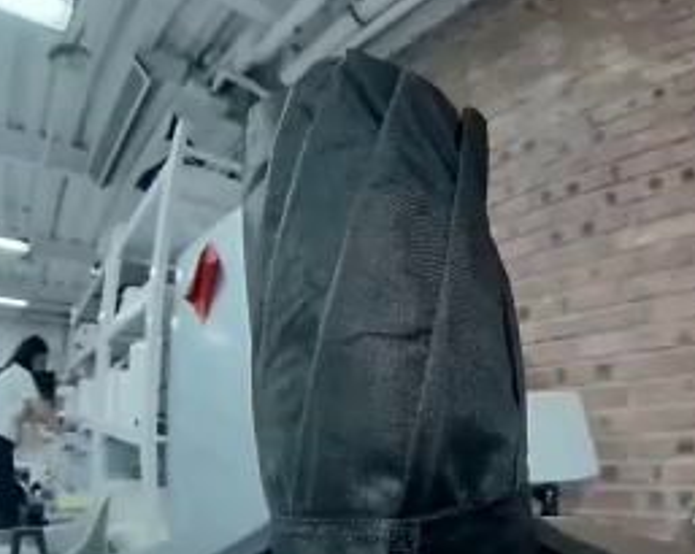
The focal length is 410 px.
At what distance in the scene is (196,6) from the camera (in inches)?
69.31

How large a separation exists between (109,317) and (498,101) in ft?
5.919

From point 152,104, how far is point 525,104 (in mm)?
1799

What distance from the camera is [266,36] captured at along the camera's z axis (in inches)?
61.18

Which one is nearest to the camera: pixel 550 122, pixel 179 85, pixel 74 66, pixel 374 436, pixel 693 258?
pixel 374 436

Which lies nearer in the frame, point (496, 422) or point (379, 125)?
point (496, 422)

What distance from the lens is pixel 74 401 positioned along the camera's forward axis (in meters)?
2.323

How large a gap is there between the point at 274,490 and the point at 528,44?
4.663 feet

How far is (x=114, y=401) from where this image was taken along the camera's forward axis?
4.769 feet

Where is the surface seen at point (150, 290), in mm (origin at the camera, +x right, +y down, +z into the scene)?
(-564, 31, 1132)

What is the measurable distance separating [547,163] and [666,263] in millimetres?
417

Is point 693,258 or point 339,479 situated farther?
point 693,258

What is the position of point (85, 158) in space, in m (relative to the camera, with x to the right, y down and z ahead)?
(-1.856, -0.864, 2.679)

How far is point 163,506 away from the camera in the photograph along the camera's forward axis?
0.967 metres

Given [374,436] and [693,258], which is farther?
[693,258]

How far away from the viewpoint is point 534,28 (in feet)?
3.682

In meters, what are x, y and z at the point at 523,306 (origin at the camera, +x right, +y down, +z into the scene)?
(0.448, 0.071, 0.983)

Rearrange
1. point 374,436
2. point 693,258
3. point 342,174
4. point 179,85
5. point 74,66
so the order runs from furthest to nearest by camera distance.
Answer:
point 179,85
point 74,66
point 693,258
point 342,174
point 374,436

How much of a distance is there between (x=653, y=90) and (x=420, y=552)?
117.3 centimetres

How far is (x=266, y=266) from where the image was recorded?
0.092 m

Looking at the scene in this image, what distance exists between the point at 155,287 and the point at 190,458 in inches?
19.05

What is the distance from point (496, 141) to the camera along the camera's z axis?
115.2 centimetres

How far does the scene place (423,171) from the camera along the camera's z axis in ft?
0.311
